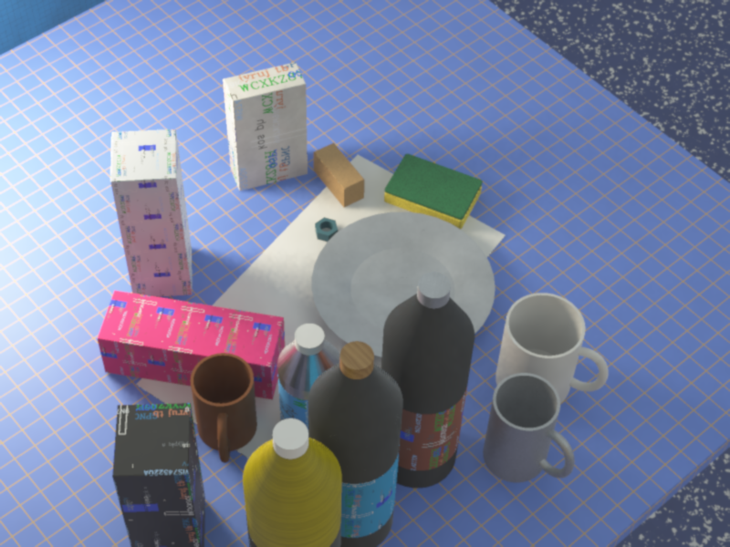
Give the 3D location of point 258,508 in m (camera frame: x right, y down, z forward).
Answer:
(-0.093, 0.205, 1.179)

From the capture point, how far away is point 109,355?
1.502 metres

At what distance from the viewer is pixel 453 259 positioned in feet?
5.352

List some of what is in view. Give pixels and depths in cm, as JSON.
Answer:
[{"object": "bottle", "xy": [359, 439], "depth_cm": 122.2}]

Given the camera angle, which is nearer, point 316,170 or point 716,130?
point 316,170

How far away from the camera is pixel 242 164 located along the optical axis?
1663mm

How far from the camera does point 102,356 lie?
1.506 meters

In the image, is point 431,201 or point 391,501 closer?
point 391,501

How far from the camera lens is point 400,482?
4.778ft

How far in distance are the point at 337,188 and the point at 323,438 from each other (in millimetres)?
508

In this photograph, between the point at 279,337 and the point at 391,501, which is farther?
the point at 279,337

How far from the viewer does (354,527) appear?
53.53 inches

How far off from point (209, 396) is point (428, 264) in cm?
32.0

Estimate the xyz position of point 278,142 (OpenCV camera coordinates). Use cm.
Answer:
(-10.5, -16.0, 165.5)

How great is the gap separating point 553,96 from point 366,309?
1.434 ft

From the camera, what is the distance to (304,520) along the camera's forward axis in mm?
1175

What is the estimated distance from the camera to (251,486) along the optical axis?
1.183 metres

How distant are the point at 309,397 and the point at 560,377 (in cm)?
34.4
